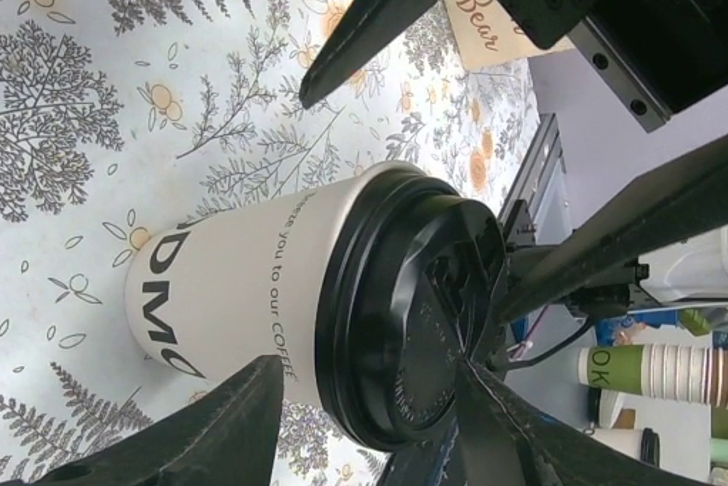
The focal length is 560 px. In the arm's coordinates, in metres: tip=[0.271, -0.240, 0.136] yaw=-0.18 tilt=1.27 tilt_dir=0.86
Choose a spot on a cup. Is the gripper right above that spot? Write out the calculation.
Cup: pixel (322, 277)
Where the gripper would land: (367, 370)
Gap right in the picture ≈ -0.009 m
Gap up in the picture ≈ 0.025 m
Picture right, in the arm's axes = (cos(yaw), sin(yaw)) = (cos(-0.18), sin(-0.18)) = (0.984, -0.179)
Picture up, in the arm's axes = (-sin(yaw), cos(yaw)) = (0.179, 0.984)
Move = gap right × picture right + gap up × picture up = -0.009 × (0.984, -0.179) + 0.025 × (0.179, 0.984) = (-0.004, 0.026) m
Target = tip + move = (0.271, -0.240) + (-0.004, 0.026) = (0.267, -0.214) m
Distance to move = √((-0.004)² + 0.026²) = 0.026 m
Lined up (within 0.02 m)? 0.026 ≥ 0.02, so no
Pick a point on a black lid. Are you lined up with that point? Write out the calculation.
Black lid: pixel (415, 275)
Where the gripper would land: (367, 370)
Gap right in the picture ≈ 0.008 m
Gap up in the picture ≈ 0.026 m
Picture right, in the arm's axes = (cos(yaw), sin(yaw)) = (cos(-0.18), sin(-0.18)) = (0.984, -0.179)
Picture up, in the arm's axes = (-sin(yaw), cos(yaw)) = (0.179, 0.984)
Move = gap right × picture right + gap up × picture up = 0.008 × (0.984, -0.179) + 0.026 × (0.179, 0.984) = (0.013, 0.024) m
Target = tip + move = (0.271, -0.240) + (0.013, 0.024) = (0.284, -0.216) m
Distance to move = √(0.013² + 0.024²) = 0.027 m
Lined up (within 0.02 m)? 0.027 ≥ 0.02, so no
